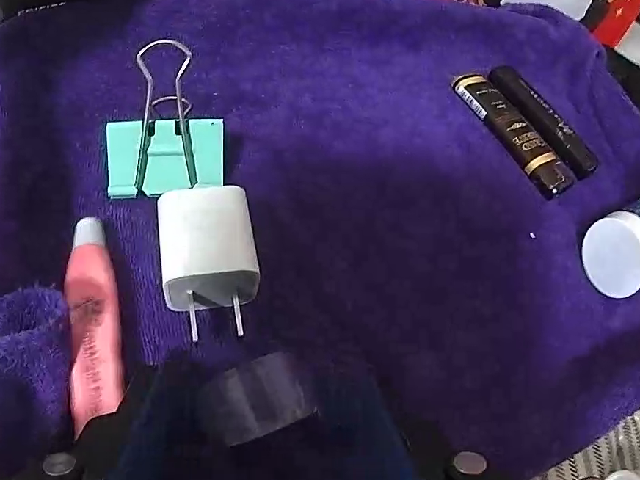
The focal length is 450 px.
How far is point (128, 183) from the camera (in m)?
0.15
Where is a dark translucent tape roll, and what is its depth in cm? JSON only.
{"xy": [260, 404], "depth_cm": 10.4}
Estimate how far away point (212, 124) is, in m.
0.15
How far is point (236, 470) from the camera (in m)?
0.12
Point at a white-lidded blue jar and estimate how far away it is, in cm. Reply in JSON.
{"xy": [630, 252], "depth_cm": 13.9}
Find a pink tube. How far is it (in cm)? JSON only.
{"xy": [95, 325], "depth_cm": 12.0}
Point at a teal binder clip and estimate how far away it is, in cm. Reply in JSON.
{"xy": [165, 160], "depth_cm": 14.9}
